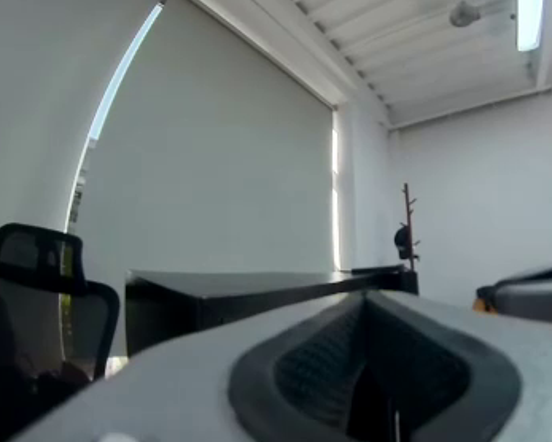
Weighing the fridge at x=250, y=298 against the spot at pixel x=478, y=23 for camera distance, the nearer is the fridge at x=250, y=298.
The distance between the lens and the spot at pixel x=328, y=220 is 1.96 m.
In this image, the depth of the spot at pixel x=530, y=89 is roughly 1.27 m.
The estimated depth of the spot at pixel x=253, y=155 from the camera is 1.49 m.
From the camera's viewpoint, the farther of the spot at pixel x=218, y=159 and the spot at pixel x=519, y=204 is the spot at pixel x=519, y=204.
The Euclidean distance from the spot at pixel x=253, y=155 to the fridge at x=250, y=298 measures 1.35 m.
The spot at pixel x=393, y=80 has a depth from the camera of 1.94 m.
